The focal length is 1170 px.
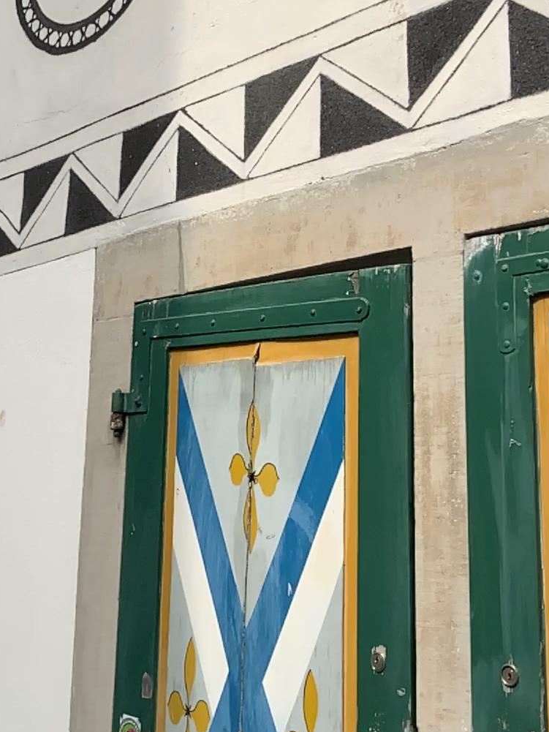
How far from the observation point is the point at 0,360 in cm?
280

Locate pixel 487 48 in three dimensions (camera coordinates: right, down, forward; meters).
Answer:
(0.33, -0.49, 1.79)

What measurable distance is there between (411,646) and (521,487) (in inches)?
12.1

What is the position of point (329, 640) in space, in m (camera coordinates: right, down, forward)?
(0.09, 0.44, 1.93)

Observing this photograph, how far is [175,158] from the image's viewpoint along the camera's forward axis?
236cm

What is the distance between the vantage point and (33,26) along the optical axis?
9.48 feet

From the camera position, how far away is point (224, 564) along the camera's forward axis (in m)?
2.15

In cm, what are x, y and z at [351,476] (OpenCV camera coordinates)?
(12, 18, 192)

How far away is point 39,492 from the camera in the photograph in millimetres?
2595

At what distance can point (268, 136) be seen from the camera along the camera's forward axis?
7.08 feet

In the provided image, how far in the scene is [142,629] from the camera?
235cm

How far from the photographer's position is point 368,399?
75.4 inches

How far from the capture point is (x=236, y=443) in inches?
84.6

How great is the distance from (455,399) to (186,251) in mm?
752

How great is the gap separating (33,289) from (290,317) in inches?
35.5
